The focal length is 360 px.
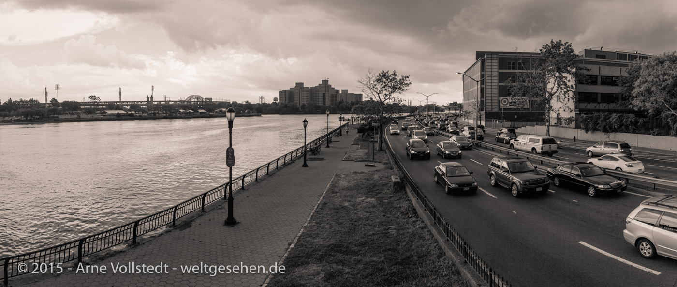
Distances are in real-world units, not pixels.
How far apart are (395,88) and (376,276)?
109ft

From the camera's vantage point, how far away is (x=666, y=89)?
124 ft

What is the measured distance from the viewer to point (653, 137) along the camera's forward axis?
38562 mm

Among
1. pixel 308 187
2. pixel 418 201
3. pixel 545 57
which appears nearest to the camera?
pixel 418 201

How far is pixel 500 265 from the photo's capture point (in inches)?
380

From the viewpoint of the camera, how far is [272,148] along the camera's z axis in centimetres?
6044

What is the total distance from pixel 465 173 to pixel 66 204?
26.5 metres

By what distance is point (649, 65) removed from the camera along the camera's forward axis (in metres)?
43.9

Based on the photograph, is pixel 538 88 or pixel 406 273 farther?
pixel 538 88

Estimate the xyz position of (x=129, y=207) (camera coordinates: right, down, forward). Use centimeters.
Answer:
(-1382, 425, 2381)

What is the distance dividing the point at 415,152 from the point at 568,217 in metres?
17.8

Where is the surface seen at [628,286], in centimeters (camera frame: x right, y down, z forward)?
(667, 328, 827)

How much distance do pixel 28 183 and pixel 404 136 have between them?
48.5 meters

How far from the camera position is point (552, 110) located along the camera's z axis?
5434 cm

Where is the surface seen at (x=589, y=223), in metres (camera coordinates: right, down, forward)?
(8.91, 2.85, 12.78)

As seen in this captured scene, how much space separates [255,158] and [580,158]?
36227mm

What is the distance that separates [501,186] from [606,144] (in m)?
19.2

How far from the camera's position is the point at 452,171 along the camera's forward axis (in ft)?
62.8

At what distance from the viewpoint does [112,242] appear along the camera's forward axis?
12.4 metres

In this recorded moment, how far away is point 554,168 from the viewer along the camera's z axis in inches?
813

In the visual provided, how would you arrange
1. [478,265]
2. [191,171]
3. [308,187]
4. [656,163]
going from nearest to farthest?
[478,265] < [308,187] < [656,163] < [191,171]

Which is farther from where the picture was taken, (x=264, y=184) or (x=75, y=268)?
(x=264, y=184)

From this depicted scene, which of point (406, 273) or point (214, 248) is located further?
point (214, 248)
